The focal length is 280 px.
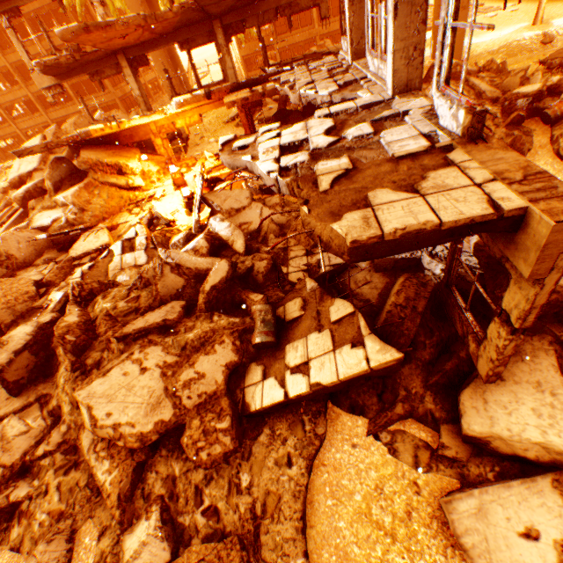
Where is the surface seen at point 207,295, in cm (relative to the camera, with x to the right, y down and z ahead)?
(-175, 32, 664)

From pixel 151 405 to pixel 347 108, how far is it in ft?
23.6

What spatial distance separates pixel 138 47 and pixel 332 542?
63.4ft

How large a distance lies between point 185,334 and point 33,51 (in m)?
45.2

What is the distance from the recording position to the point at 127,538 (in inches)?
178

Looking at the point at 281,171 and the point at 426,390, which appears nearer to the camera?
the point at 281,171

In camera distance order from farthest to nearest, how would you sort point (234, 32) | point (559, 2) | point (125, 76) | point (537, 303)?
point (559, 2) → point (125, 76) → point (234, 32) → point (537, 303)

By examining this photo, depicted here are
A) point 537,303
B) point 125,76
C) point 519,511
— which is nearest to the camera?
point 537,303

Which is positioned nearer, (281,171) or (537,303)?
(537,303)

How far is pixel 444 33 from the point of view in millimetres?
3910

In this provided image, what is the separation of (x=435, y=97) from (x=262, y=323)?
192 inches

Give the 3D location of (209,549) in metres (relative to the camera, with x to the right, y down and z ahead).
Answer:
(-1.13, 4.23, 4.45)

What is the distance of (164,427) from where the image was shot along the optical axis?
513 cm

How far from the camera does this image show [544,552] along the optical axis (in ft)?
11.9

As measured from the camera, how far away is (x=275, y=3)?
12.4 m

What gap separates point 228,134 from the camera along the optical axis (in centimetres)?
1911

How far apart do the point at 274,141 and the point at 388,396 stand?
5567 millimetres

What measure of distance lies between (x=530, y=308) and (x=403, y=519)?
11.8ft

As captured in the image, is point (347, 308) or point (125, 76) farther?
point (125, 76)

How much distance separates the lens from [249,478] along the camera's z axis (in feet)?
16.0

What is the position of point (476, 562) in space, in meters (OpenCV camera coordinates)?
(2.57, 3.71, 3.71)

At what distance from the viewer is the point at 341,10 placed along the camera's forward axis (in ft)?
35.8

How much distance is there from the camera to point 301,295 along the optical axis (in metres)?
6.43
